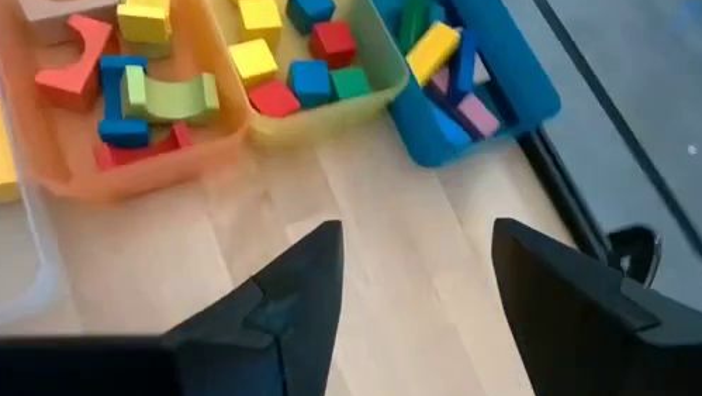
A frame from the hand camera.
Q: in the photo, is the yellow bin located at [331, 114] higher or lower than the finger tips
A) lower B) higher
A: B
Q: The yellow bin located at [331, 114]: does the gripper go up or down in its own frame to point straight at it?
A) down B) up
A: A
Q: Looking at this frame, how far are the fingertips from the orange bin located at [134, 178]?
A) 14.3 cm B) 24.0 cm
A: B
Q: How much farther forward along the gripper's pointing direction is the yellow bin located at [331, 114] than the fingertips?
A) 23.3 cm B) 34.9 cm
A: A
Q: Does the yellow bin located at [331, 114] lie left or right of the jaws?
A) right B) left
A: B
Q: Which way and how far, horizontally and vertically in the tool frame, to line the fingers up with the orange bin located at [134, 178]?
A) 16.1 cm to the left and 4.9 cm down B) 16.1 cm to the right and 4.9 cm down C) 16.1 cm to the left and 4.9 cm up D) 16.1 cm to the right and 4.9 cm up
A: A
